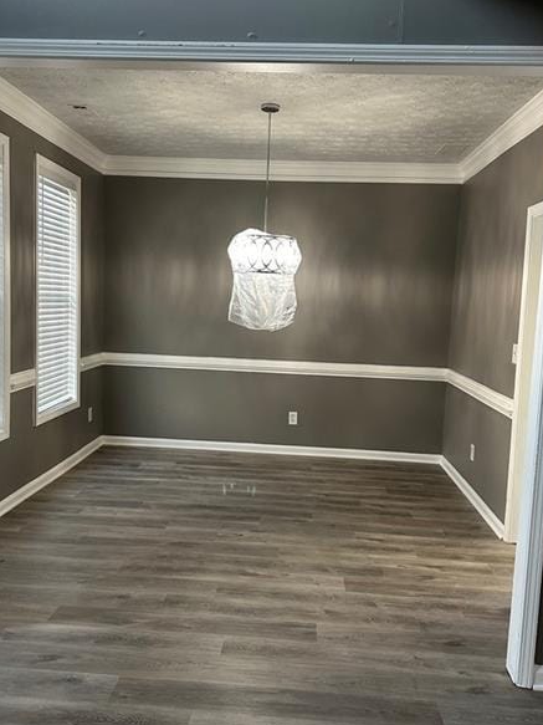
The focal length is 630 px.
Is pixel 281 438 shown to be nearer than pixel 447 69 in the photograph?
No

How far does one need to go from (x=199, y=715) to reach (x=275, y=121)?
362cm

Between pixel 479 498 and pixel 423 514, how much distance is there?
1.51ft

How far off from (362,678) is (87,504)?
8.08 ft

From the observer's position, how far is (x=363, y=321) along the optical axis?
581cm

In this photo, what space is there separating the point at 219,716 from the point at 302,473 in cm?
322

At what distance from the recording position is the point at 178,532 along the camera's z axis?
3.85 meters

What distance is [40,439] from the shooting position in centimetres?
453

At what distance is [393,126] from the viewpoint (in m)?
4.36

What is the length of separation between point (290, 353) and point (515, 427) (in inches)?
96.8

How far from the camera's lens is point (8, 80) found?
364 centimetres

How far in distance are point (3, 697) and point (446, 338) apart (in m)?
4.62

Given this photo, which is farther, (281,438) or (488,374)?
(281,438)

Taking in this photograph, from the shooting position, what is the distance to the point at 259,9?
7.34ft

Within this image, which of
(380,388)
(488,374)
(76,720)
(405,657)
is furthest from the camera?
(380,388)

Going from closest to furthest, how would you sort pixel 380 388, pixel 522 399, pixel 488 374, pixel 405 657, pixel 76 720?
1. pixel 76 720
2. pixel 405 657
3. pixel 522 399
4. pixel 488 374
5. pixel 380 388

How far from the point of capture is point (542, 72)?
7.54 feet

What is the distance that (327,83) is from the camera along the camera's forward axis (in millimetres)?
3513

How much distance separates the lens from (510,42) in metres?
2.23

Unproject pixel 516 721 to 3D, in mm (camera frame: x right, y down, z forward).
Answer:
(863, 1267, 2223)

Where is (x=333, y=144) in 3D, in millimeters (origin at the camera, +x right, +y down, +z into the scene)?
(482, -1692, 4961)

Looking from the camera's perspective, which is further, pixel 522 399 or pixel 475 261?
pixel 475 261

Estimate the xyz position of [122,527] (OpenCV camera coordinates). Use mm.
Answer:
(-929, 1030, 3887)
